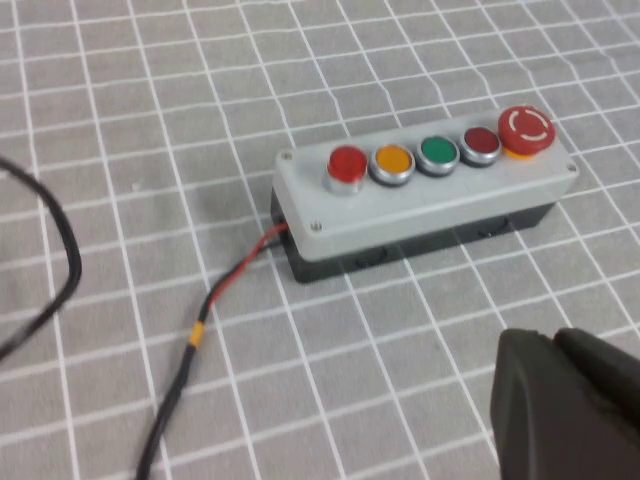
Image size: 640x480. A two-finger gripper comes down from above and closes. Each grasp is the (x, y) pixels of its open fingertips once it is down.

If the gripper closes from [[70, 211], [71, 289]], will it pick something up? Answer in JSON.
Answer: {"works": false, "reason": "slips"}

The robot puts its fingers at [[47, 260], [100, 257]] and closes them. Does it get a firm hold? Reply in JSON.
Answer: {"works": true}

